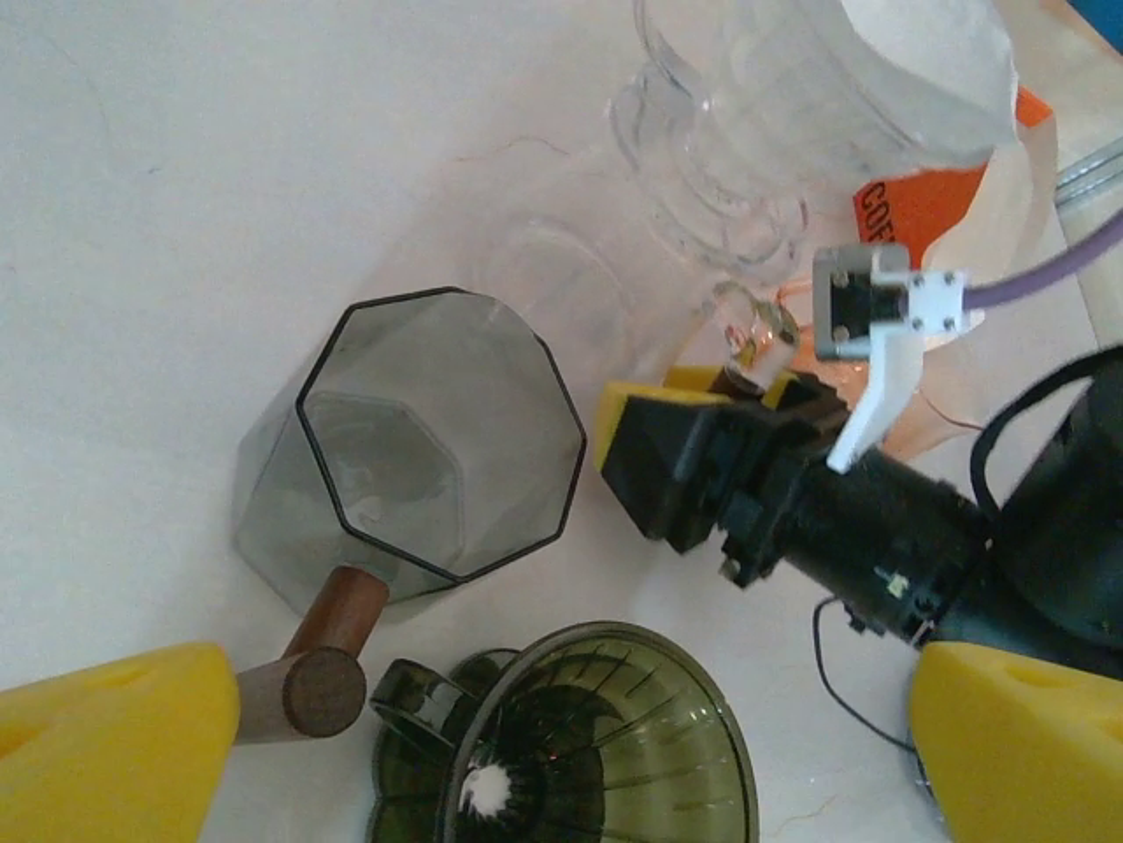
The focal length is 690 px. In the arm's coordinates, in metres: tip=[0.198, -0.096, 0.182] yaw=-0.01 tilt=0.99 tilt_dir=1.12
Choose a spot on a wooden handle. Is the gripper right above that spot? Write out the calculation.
Wooden handle: pixel (341, 619)
Spot straight below the gripper: (379, 696)
Offset right in the picture ~ -0.008 m
Offset up in the picture ~ 0.018 m
Picture right, in the arm's axes = (cos(yaw), sin(yaw)) = (cos(-0.01), sin(-0.01)) = (1.000, -0.010)
Picture up, in the arm's axes = (-sin(yaw), cos(yaw)) = (0.010, 1.000)
Move = offset right * picture right + offset up * picture up = -0.008 * (1.000, -0.010) + 0.018 * (0.010, 1.000) = (-0.008, 0.018) m
New position = tip + move = (0.198, -0.096) + (-0.008, 0.018) = (0.190, -0.078) m
Length of the move = sqrt((-0.008)**2 + 0.018**2) = 0.01970 m
Lined up (within 0.02 m)? 0.01970 < 0.02, so yes
